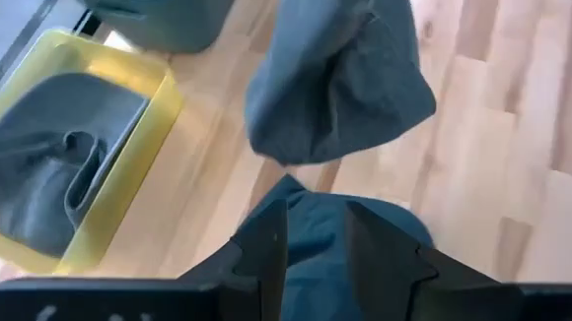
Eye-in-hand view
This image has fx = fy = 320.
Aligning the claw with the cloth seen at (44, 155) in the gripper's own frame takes 30.1 cm to the left and 6.5 cm down.
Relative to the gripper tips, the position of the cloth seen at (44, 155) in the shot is higher.
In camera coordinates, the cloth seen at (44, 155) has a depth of 37.2 cm.
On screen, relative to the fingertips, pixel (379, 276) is lower.
